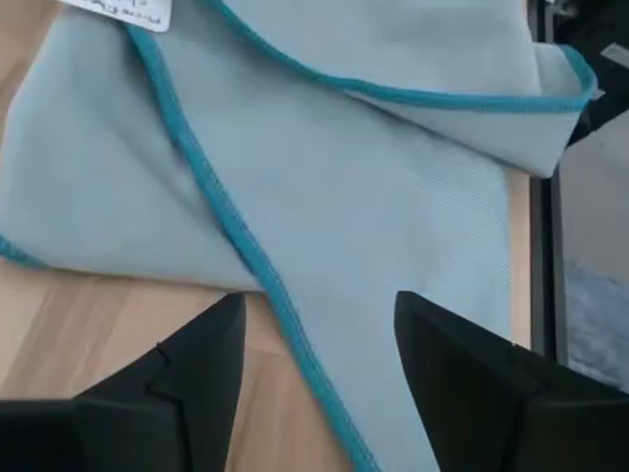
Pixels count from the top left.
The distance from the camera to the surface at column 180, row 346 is three inches.
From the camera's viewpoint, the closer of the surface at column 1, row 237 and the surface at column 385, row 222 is the surface at column 1, row 237.
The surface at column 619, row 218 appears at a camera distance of forty-nine inches.
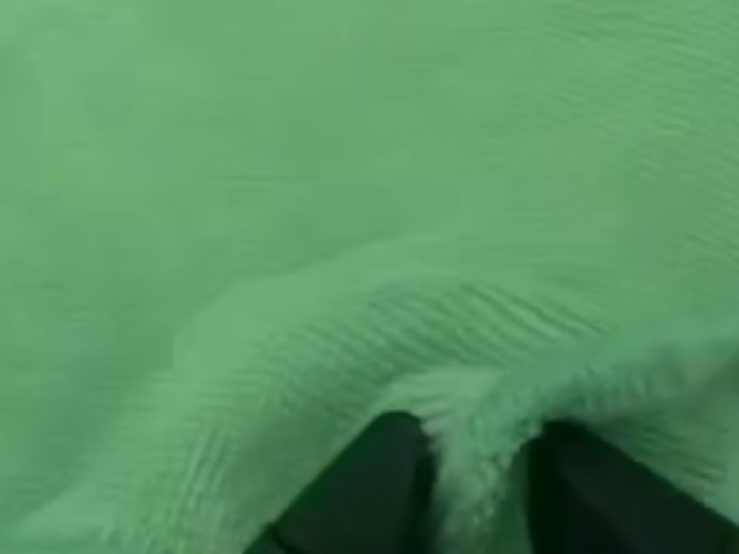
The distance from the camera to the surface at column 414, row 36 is seven inches.
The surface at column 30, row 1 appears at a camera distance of seven inches.
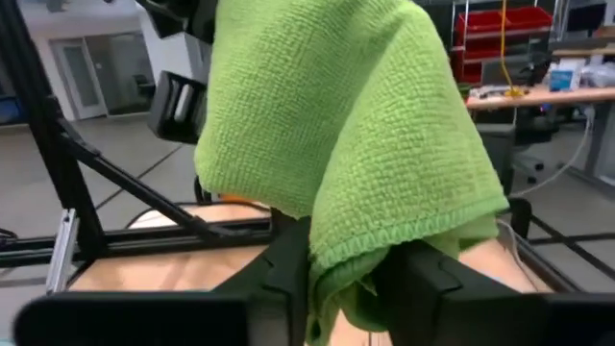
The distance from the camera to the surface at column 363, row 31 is four inches.
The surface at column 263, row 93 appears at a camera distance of four inches.
